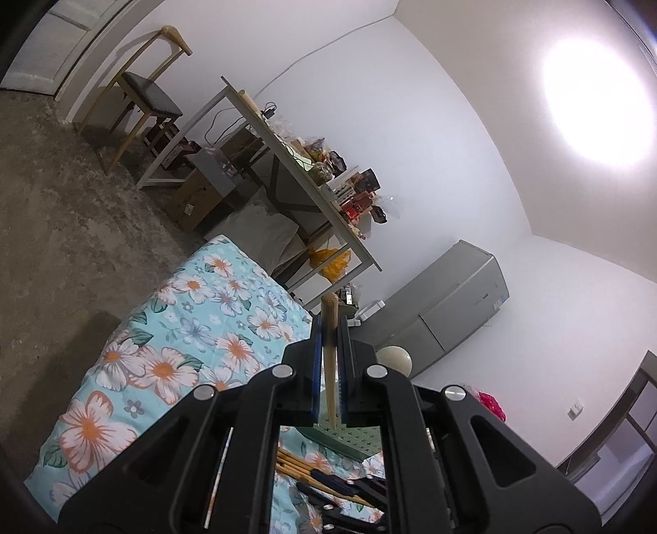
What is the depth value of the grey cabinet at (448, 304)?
80.5 inches

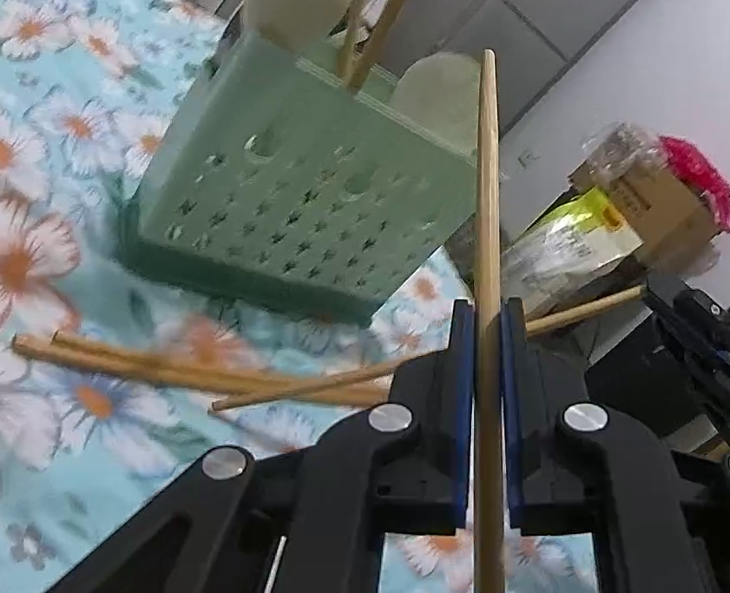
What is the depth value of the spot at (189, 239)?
10.4 inches

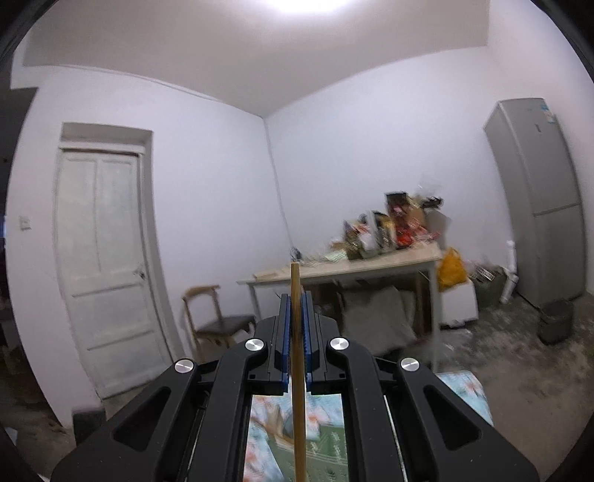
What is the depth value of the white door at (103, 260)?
51.0 inches

